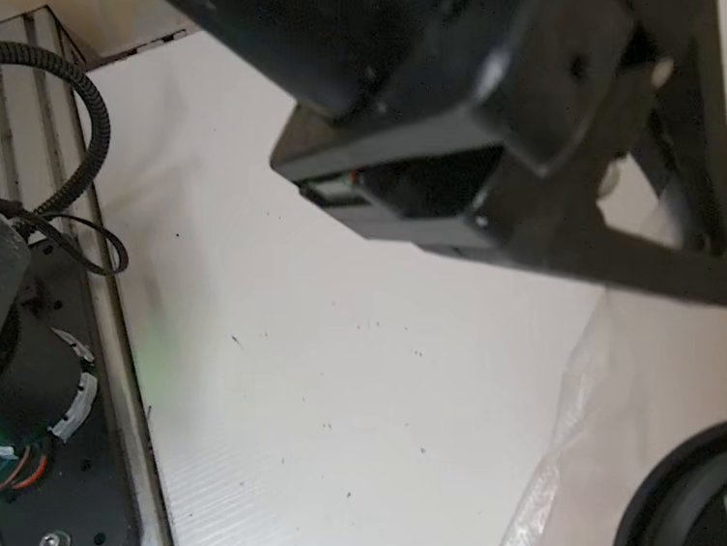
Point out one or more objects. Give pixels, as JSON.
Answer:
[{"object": "clear plastic carrier bag", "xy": [558, 460]}]

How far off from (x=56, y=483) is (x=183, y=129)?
238mm

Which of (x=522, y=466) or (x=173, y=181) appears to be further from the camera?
(x=173, y=181)

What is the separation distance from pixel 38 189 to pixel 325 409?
0.249 metres

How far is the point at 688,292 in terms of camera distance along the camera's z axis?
142mm

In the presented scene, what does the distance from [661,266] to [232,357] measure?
0.291 m

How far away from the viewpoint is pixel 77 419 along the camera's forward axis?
366 millimetres

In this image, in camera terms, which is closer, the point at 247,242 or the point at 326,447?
the point at 326,447

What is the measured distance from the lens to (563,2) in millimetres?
80

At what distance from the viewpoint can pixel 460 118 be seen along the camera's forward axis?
0.085 meters

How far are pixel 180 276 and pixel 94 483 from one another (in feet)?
0.418

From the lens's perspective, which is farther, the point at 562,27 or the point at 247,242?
the point at 247,242

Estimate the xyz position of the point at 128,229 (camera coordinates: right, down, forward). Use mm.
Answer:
(-146, -22, 452)

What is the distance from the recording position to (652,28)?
0.083m

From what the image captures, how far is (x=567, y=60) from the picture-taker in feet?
0.267

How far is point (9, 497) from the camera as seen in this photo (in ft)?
1.157

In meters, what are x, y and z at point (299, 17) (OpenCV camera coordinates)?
(-0.008, -0.033, 0.103)

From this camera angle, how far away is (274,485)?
1.126ft
